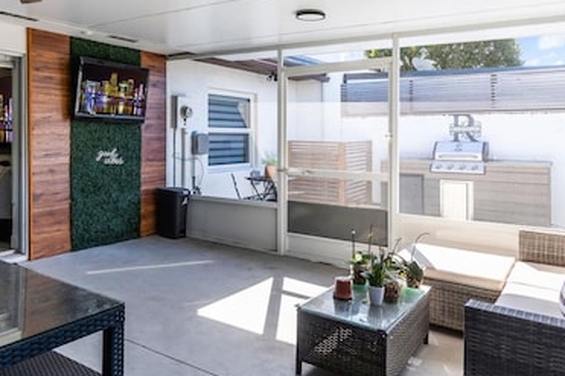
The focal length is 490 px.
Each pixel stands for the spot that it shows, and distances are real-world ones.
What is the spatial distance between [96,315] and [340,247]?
4081 millimetres

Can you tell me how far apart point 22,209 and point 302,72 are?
136 inches

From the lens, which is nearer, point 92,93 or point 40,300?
point 40,300

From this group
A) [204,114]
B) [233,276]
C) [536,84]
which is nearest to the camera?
[233,276]

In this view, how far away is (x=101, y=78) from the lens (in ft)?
17.9

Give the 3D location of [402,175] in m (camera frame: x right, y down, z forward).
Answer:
(1.23, -0.15, 5.37)

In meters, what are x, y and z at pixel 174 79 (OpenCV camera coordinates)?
(-1.51, -1.50, 6.62)

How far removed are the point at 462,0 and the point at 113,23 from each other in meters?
3.17

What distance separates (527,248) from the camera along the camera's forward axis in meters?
4.31

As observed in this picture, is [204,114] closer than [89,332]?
No

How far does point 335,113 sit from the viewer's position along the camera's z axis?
550 cm

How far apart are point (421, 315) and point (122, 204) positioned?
406cm

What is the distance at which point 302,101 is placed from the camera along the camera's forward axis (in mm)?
5724

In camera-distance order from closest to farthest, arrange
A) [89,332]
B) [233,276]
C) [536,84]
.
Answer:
1. [89,332]
2. [233,276]
3. [536,84]

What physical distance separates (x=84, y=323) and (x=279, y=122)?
4.48 m

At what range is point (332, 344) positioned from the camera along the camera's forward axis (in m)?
2.90

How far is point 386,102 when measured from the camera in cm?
520

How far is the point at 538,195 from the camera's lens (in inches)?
204

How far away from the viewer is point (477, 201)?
5.20 meters

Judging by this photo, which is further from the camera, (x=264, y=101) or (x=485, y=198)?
(x=264, y=101)

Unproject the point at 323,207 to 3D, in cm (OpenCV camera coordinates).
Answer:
(44, 20, 567)

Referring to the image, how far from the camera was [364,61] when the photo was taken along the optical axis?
5.24 metres

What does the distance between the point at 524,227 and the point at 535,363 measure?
2.93m
